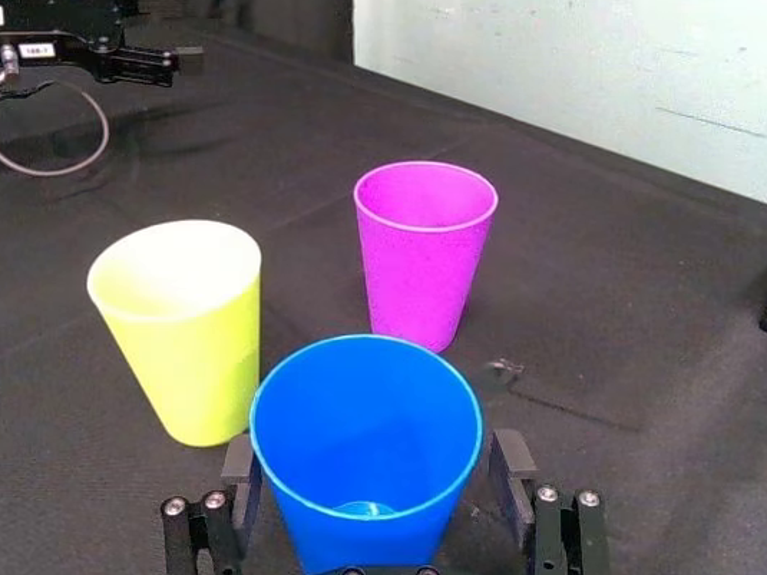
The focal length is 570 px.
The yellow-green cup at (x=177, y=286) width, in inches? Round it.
Around 2in
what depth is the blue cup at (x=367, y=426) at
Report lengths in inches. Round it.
Around 8in
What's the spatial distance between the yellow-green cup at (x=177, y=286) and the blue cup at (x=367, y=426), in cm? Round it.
Around 10cm
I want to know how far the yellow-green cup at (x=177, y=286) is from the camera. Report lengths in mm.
Around 240mm
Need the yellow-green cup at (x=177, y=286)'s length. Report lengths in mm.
Around 90mm
